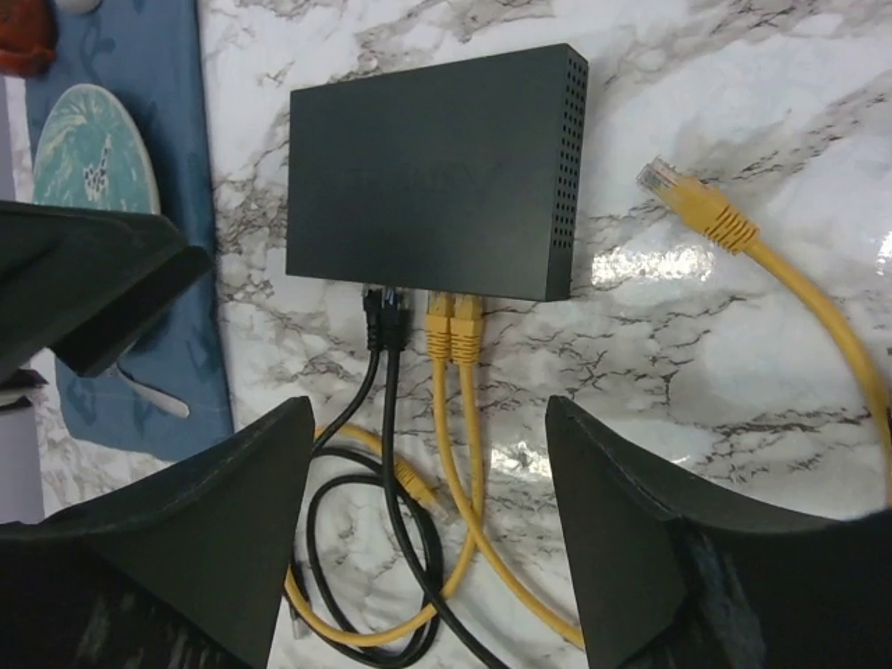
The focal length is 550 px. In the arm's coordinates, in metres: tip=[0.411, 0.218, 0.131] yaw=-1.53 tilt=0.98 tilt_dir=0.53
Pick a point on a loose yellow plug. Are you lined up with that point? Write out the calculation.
Loose yellow plug: at (690, 195)
Spot straight below the gripper: (582, 371)
Error right in the image ~ 0.051 m
Error up in the image ~ 0.064 m
Image right, in the arm's axes = (cos(yaw), sin(yaw)) = (cos(-1.53), sin(-1.53)) = (0.041, -0.999)
Image up, in the arm's axes = (-sin(yaw), cos(yaw)) = (0.999, 0.041)
Move = error right * image right + error up * image up = 0.051 * (0.041, -0.999) + 0.064 * (0.999, 0.041) = (0.066, -0.048) m
Goal = tip + move = (0.411, 0.218) + (0.066, -0.048) = (0.477, 0.170) m
Length of the move = sqrt(0.066**2 + (-0.048)**2) = 0.082 m
Lined up (within 0.02 m)? 0.082 >= 0.02, so no
